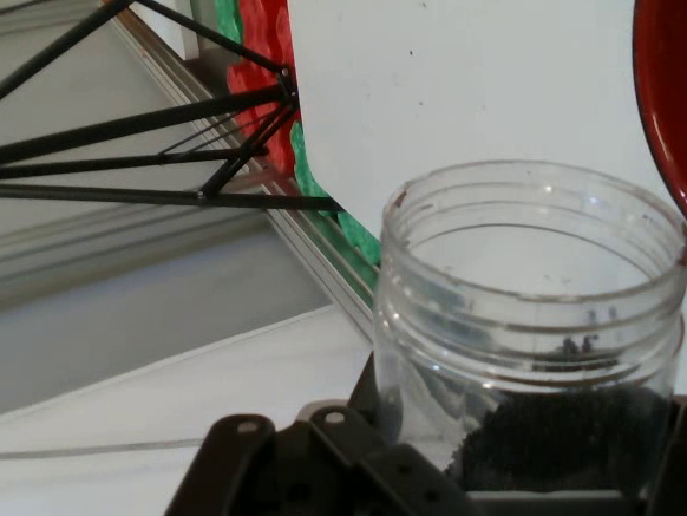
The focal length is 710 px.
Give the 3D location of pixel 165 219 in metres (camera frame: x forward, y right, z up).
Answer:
(1.058, -0.262, 0.058)

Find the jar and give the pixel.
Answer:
(530, 327)

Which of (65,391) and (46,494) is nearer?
(46,494)

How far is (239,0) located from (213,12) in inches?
7.40

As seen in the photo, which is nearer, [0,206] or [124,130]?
[124,130]

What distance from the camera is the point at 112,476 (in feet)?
2.361

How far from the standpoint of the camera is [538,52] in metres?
0.382

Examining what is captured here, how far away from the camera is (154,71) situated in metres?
1.806

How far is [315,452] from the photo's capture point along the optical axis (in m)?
0.137

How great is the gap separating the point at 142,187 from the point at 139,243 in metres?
0.170

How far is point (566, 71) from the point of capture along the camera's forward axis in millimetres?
367

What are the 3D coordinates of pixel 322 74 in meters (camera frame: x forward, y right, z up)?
(0.677, -0.020, 0.174)

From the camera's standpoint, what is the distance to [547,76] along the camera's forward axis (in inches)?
15.02

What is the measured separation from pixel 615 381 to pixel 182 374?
2.489 feet

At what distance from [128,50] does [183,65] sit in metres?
0.473

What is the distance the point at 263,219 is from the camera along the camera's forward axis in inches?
44.04

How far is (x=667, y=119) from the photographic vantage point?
241 mm

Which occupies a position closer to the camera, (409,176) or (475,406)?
(475,406)
